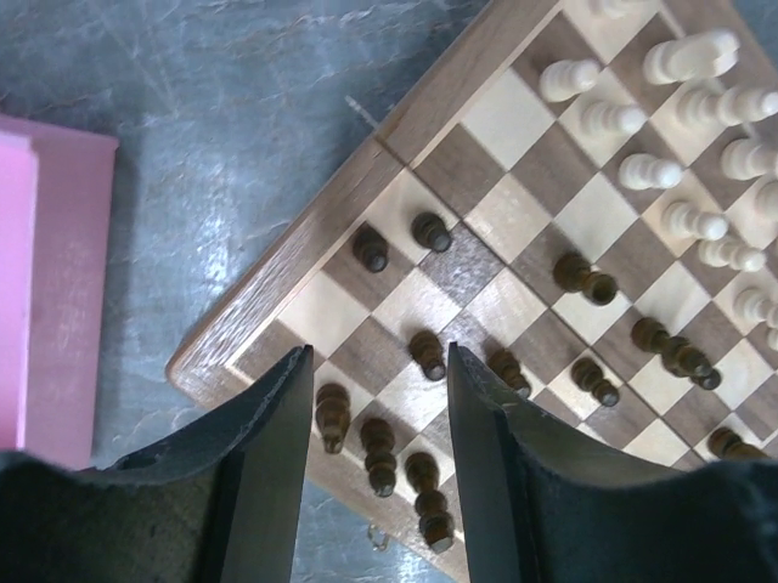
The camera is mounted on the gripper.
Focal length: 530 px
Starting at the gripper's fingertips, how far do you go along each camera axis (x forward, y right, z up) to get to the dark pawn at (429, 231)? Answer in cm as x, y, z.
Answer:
[5.8, 1.9, 4.3]
